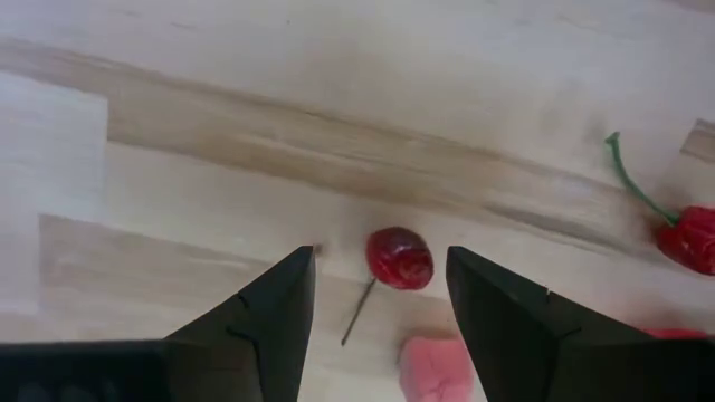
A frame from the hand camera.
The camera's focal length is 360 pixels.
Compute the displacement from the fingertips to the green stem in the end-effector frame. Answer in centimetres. 10.5 right, then 0.4 up, then 2.4 forward
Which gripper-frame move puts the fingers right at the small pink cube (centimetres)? 2.0 right, then 4.9 down, then 0.9 forward
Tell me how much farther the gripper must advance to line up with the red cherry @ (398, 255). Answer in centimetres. 0.7
